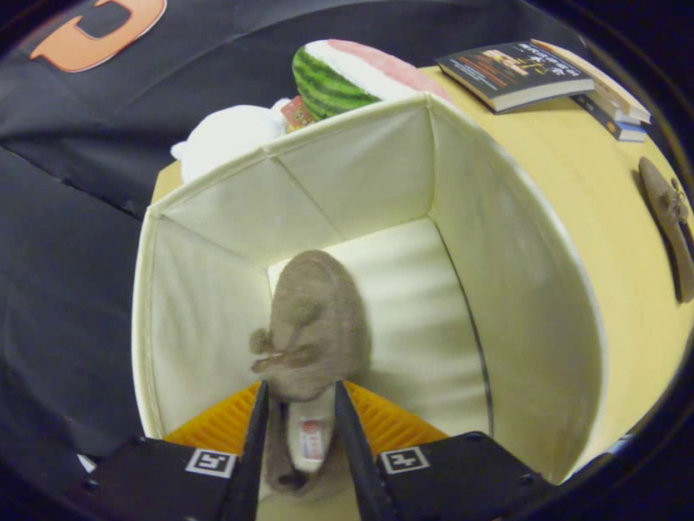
> Locate a white plush and estimate the distance from the camera (centimetres).
(x=225, y=137), 24.0 cm
> Let me know the depth of the watermelon-slice plush.
19.2 cm.
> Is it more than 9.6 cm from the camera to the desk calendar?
Not visible.
